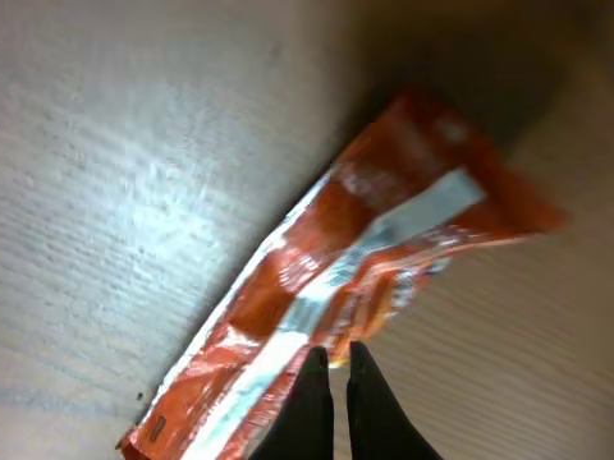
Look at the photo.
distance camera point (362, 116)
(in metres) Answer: 0.115 m
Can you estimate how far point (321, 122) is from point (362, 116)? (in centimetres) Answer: 1.1 cm
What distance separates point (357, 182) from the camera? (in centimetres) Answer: 11.8 cm
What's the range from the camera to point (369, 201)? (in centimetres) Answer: 11.9 cm
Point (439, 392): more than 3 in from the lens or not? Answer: Yes
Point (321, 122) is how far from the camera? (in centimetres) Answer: 11.6 cm
